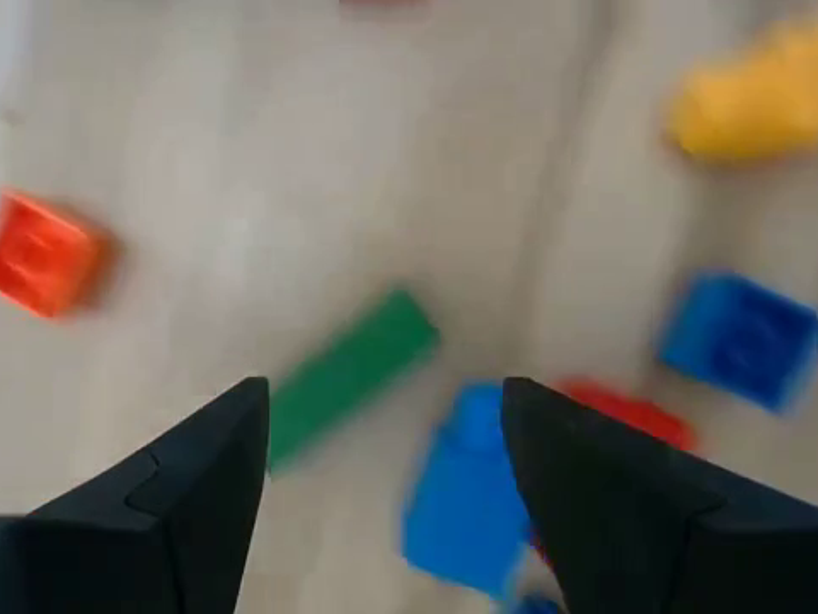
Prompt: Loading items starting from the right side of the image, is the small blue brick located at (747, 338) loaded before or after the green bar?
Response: before

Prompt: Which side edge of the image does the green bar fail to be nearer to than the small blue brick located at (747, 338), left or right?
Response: right

